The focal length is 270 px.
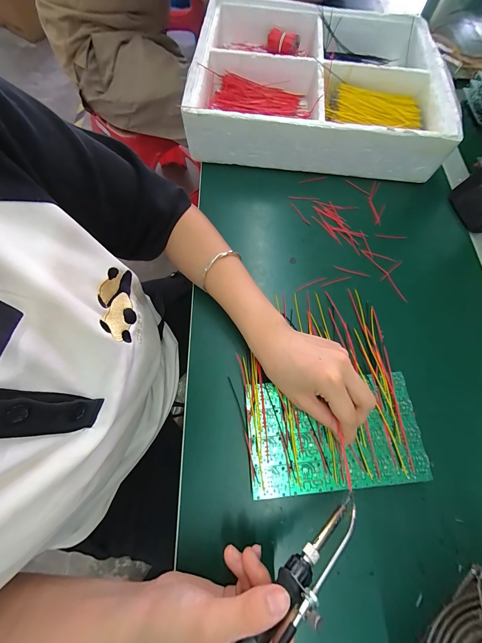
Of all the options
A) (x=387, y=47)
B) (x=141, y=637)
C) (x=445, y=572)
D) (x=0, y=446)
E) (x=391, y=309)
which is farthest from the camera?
(x=387, y=47)

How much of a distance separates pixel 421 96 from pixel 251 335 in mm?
466

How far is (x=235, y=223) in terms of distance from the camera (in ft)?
1.284

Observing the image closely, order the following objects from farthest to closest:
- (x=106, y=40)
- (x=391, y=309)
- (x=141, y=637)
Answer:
(x=106, y=40) > (x=391, y=309) > (x=141, y=637)

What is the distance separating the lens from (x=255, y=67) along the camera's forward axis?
38.8 centimetres

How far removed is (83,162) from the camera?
21.3 centimetres

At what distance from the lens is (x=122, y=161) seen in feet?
0.839

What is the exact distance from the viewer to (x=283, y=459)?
273mm

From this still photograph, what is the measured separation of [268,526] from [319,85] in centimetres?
56.1

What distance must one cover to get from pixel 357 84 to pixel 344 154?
0.157 meters

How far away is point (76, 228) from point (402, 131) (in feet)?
1.298

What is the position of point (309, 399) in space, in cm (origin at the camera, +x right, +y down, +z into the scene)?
(6.6, 6.9, 25.2)

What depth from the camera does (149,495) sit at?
0.428 m

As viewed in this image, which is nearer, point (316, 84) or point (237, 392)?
point (237, 392)

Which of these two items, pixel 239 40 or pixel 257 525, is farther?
pixel 239 40

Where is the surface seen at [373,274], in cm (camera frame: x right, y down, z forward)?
(18.1, -6.7, 34.5)

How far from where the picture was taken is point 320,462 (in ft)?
0.891

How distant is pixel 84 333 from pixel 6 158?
11.9 cm

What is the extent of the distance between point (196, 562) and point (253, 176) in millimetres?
472

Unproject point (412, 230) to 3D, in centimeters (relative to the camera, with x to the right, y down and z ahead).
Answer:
(24.8, -13.4, 35.9)

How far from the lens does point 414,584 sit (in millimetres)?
255

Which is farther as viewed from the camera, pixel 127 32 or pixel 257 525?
pixel 127 32

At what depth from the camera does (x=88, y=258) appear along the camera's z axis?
0.219 meters
